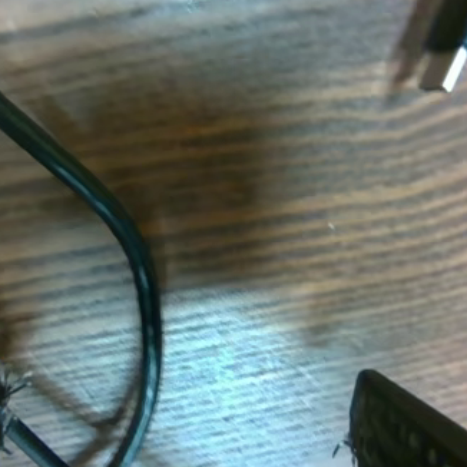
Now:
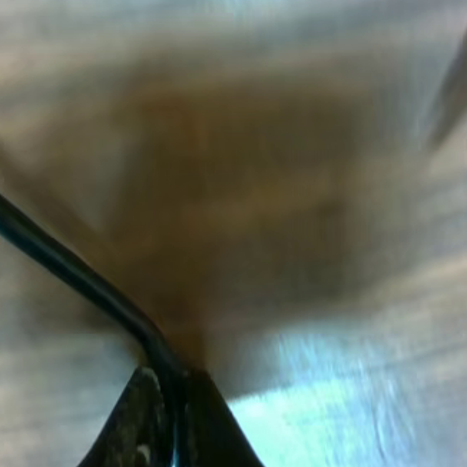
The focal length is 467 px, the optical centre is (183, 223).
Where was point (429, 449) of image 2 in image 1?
[452, 332]
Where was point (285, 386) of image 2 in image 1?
[340, 270]
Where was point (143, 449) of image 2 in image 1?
on the gripper
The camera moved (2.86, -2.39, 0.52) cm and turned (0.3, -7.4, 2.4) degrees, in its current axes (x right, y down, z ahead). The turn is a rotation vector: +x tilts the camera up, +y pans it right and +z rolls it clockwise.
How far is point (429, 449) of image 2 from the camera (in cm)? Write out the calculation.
Match in image 1: (452, 332)
Lens distortion: small
With the camera's turn undone = (452, 332) rotated by (-0.3, 7.4, -2.4) degrees = (545, 331)
Parallax in y = 331 − 449 = -118 px
Pixels from centre = 331 − 223 = 108 px
Depth = (focal length × move down − pixels from centre × move ahead) / parallax = (467 × (-2.39) − 108 × 0.52) / (-118) = (-1116.13 − 56.16) / (-118) = -1172.29 / (-118) = 9.9 cm
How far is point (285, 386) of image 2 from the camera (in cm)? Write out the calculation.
Match in image 1: (340, 270)
Lens distortion: small
With the camera's turn undone = (340, 270) rotated by (-0.3, 7.4, -2.4) degrees = (413, 267)
Parallax in x = 413 − 285 = 128 px
Pixels from centre = 413 − 183 = 230 px
Depth = (focal length × move right − pixels from centre × move ahead) / parallax = (467 × 2.86 − 230 × 0.52) / 128 = (1335.62 − 119.6) / 128 = 1216.02 / 128 = 9.5 cm
